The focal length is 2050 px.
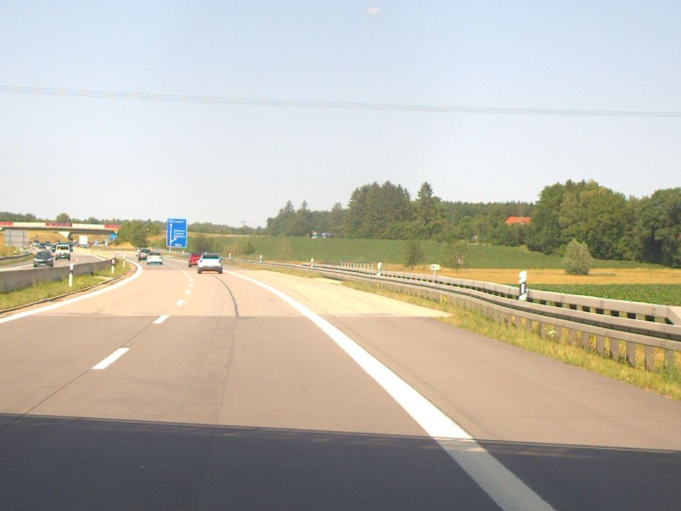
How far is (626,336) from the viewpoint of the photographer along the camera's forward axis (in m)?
29.0

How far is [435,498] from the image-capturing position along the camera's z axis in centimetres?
1296

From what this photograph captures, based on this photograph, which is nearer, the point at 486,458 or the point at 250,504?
the point at 250,504

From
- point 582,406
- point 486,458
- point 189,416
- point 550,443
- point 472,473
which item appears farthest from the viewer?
point 582,406

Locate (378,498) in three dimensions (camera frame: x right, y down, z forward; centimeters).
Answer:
(24, 152, 1290)

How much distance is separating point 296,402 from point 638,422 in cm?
391

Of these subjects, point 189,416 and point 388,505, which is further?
point 189,416

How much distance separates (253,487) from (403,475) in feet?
4.33

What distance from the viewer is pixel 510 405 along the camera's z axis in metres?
21.0

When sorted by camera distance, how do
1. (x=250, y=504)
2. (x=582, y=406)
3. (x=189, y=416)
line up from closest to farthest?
(x=250, y=504), (x=189, y=416), (x=582, y=406)

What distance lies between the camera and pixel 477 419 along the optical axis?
19.1 meters

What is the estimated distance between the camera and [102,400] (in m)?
21.3

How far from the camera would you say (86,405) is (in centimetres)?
2027

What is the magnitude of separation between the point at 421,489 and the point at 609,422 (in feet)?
18.9

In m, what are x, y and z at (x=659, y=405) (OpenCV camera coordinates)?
(3.24, 1.51, 20.85)

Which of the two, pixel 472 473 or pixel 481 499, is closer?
pixel 481 499

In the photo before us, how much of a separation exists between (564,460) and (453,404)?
18.6ft

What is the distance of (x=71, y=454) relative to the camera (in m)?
15.6

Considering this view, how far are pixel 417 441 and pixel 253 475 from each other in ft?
9.73

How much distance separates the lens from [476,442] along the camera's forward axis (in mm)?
16785

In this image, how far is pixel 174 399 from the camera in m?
21.5

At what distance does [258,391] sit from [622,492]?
388 inches

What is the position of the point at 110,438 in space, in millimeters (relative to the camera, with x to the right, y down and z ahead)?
(-1918, 1521, 17047)
